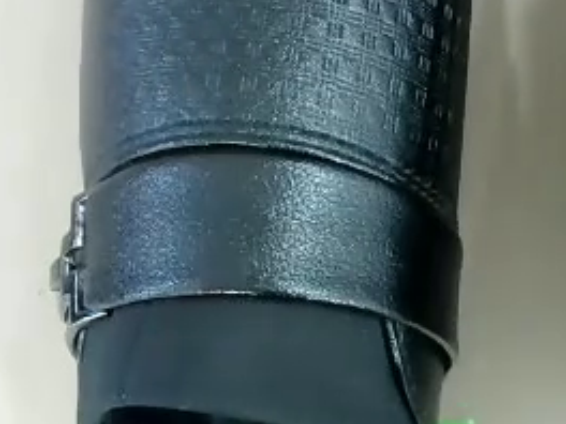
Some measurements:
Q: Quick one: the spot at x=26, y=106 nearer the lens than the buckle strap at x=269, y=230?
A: No.
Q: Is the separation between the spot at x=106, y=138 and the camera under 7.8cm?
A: No.
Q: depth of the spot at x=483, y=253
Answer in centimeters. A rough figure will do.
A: About 20cm.
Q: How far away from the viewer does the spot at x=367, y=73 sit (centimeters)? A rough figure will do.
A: About 11cm.
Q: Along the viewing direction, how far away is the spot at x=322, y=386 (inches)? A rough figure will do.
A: About 4in.
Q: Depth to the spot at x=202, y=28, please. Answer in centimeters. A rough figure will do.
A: About 12cm.
